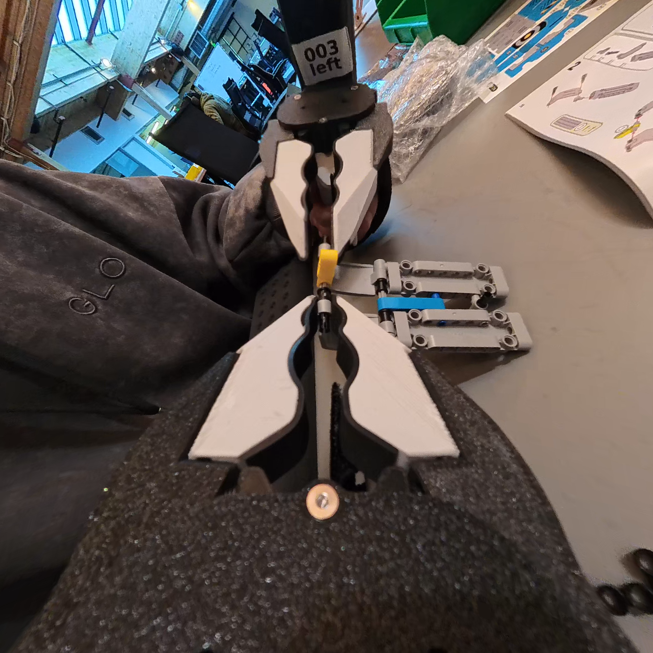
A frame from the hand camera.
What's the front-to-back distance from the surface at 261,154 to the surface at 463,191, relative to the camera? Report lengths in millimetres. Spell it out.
forty-eight millimetres
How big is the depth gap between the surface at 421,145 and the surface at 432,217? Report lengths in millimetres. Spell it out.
forty-seven millimetres
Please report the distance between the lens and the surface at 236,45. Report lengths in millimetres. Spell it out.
four thousand five hundred ten millimetres
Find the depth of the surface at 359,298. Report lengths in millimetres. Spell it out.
two hundred sixty-seven millimetres
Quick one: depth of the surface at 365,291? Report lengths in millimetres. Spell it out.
one hundred sixty-two millimetres
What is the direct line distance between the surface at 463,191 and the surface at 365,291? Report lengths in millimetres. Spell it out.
one hundred fifty-seven millimetres
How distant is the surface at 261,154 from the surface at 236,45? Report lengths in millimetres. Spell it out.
six thousand four hundred five millimetres
